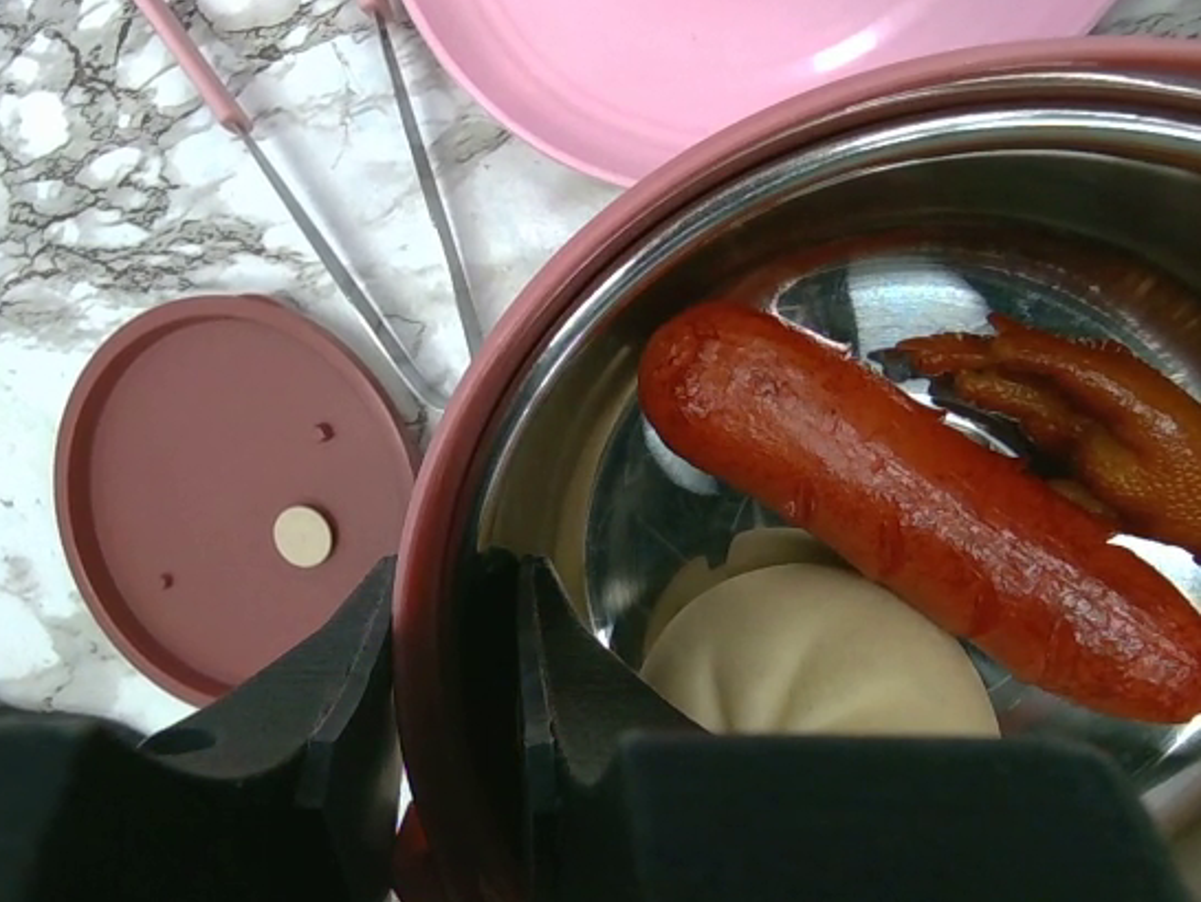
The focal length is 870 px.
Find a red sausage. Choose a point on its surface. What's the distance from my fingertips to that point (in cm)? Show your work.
Where the fingertips would meet: at (465, 577), depth ≈ 14.9 cm
Red sausage: at (753, 401), depth ≈ 11.7 cm
Ahead = object depth − fingertip depth = 11.7 − 14.9 = -3.2 cm
Right of the fingertips ≈ 4.1 cm
Down from the fingertips ≈ -2.8 cm
Straight-line distance = √(ahead² + right² + down²) = √((-3.2)² + 4.1² + (-2.8)²) = 5.9 cm
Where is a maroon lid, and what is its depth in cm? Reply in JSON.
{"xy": [236, 458], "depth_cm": 29.4}
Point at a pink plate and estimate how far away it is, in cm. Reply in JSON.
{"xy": [616, 45], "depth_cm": 24.0}
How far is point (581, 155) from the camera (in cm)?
23.0
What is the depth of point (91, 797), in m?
0.033
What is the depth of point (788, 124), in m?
0.097
